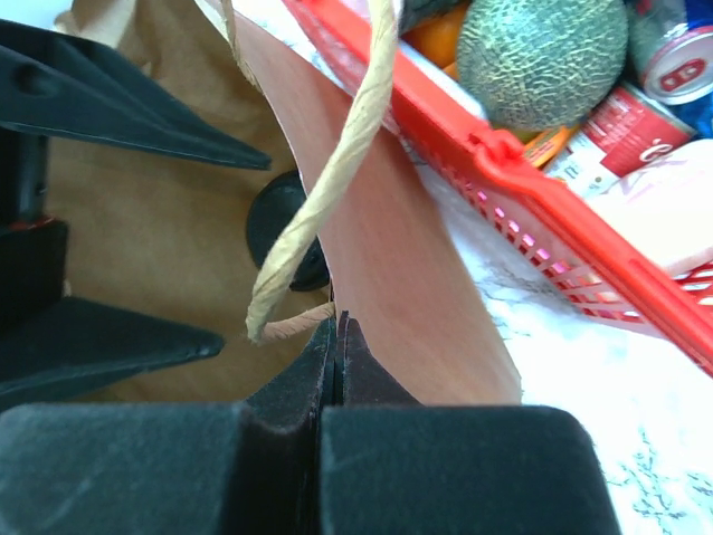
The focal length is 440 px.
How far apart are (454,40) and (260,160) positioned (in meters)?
0.281

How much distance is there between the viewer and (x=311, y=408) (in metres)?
0.075

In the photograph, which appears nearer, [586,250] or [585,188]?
[586,250]

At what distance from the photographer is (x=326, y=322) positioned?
0.136 m

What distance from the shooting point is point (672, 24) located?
27.6 centimetres

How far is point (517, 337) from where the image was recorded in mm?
402

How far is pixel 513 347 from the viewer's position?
40.1 cm

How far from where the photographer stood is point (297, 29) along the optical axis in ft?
1.734

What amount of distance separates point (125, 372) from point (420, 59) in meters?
0.304

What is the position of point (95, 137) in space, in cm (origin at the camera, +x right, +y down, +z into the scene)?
(-7.8, -3.9, 13.1)

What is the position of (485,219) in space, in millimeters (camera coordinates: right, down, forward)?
(126, -47, 429)

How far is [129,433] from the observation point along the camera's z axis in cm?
3.2

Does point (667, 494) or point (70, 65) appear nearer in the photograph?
point (70, 65)

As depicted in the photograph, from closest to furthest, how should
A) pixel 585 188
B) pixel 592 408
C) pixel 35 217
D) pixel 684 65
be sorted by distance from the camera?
pixel 35 217 < pixel 684 65 < pixel 585 188 < pixel 592 408

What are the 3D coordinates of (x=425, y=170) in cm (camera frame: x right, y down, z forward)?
(7.1, -10.0, 45.3)

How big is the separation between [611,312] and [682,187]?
0.089 meters

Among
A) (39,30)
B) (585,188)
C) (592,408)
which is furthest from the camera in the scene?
(592,408)

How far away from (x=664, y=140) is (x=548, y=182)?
7.65 inches

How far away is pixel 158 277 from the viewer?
0.251m

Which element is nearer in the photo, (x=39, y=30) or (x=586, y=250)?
(x=39, y=30)

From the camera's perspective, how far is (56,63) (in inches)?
5.79

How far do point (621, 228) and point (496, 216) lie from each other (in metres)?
0.100

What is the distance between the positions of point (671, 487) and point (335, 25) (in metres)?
0.425
